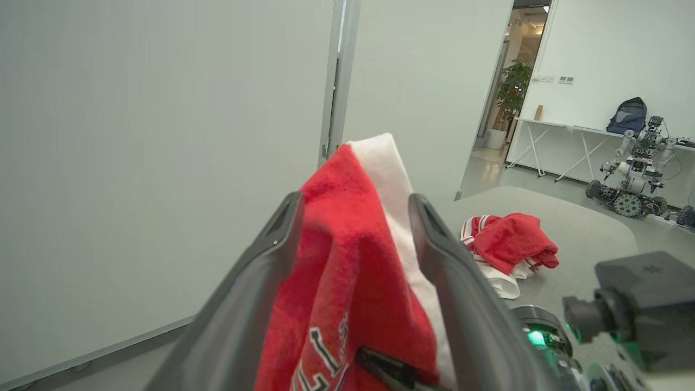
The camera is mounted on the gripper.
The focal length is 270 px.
> Estimate depth: the spot at (360, 191). (Unit: m)
About 0.11 m.
> From where this photo was taken, how far away is the spot at (275, 134) (m)?
Maybe 0.64 m.
> which one is more distant the spot at (625, 102) or the spot at (326, 27)
The spot at (625, 102) is the more distant one.
> From the camera's point of view, which is nearer: the spot at (288, 150) or the spot at (428, 32)?
The spot at (288, 150) is closer to the camera.
